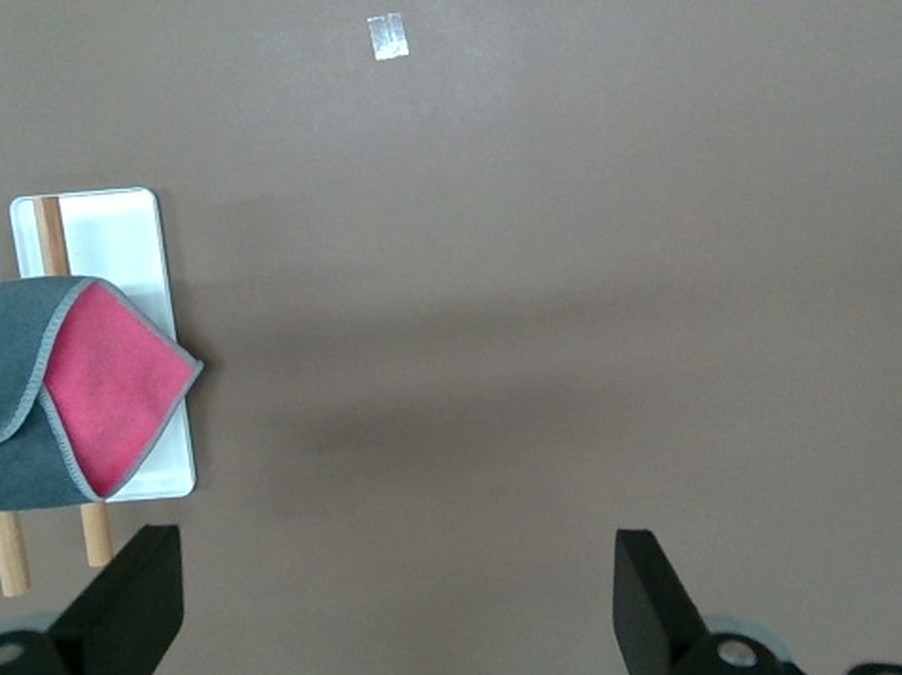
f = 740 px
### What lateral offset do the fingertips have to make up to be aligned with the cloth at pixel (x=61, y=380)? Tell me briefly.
Should be 22.5 centimetres left.

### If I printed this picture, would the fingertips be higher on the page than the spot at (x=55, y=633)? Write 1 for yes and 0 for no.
1.

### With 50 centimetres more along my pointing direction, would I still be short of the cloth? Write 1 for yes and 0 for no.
0

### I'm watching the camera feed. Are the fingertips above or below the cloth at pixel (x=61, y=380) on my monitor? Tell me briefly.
In the photo, the fingertips are below the cloth at pixel (x=61, y=380).

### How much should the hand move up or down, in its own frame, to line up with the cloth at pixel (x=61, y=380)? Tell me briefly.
Shift 3.2 centimetres down.

